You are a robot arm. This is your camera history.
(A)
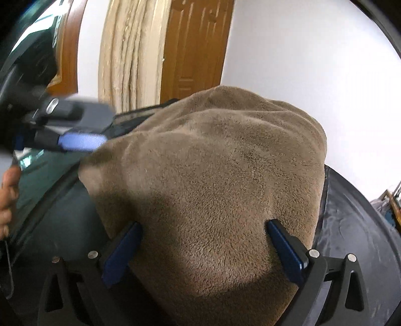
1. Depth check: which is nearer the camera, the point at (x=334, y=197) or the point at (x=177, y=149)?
The point at (x=177, y=149)
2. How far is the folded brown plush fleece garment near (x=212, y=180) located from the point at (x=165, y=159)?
~3.3 cm
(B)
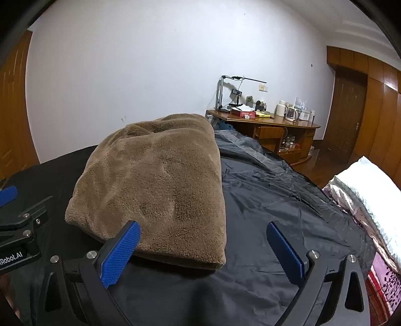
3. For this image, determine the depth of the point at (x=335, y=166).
~217.6 cm
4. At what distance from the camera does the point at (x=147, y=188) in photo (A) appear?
~9.2 cm
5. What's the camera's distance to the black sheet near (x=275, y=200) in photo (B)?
~28.4 cm
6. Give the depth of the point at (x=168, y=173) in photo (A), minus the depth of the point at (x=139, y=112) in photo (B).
-135.7 cm
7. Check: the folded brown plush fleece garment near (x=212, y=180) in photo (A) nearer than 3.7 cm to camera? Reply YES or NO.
NO
